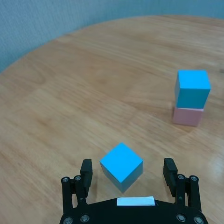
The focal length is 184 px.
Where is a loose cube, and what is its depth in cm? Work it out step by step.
Location: (121, 164)
Edges: (109, 151), (135, 180)
Size in the image = sqrt((135 - 109)^2 + (180 - 151)^2) = 39 px
Actual size ≈ 3.9 cm
Depth = focal length * actual size / size in the image = 184 * 3.9 / 39 = 18.4 cm
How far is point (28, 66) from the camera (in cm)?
34.8
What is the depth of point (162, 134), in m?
0.22
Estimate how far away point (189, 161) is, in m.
0.20
